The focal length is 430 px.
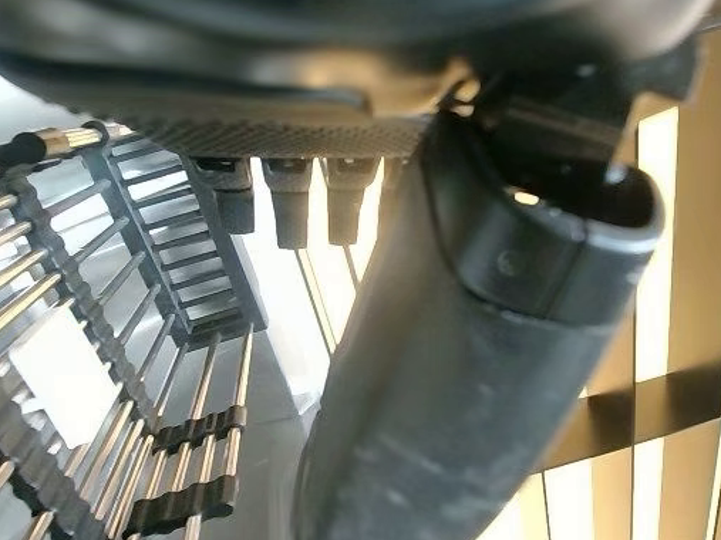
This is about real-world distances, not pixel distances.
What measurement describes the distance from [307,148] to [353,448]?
2.10 inches

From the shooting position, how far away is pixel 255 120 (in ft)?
0.210

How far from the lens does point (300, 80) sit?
52 millimetres

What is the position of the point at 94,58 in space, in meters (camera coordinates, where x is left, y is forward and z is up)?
(0.031, 0.050, 0.025)

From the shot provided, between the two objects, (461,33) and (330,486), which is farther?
(330,486)

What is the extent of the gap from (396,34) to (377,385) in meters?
0.044

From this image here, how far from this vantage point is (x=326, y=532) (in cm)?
7.7

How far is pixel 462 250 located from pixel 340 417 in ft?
0.116

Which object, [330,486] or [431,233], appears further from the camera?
[330,486]

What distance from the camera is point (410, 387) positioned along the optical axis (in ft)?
0.190

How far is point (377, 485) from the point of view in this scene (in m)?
0.067

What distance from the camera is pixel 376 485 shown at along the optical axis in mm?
67

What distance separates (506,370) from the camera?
0.175 ft

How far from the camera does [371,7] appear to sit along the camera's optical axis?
0.044 metres

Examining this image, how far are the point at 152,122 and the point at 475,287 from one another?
0.054 metres

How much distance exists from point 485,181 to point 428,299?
0.015 metres

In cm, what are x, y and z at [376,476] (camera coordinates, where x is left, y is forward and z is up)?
(-0.2, 6.7, -3.2)

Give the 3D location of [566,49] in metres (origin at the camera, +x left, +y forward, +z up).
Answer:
(-0.022, 0.049, 0.024)

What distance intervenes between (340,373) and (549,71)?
0.050 meters

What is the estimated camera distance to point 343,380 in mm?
67

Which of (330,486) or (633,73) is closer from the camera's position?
(633,73)
